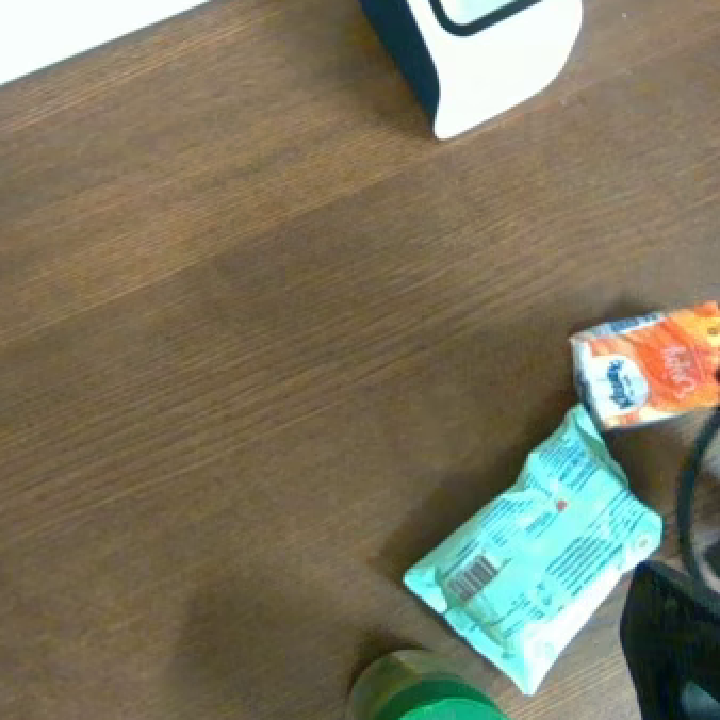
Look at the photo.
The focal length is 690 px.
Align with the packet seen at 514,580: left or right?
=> right
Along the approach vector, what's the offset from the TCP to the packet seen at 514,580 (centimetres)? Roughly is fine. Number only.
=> 19
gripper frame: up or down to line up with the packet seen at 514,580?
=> down
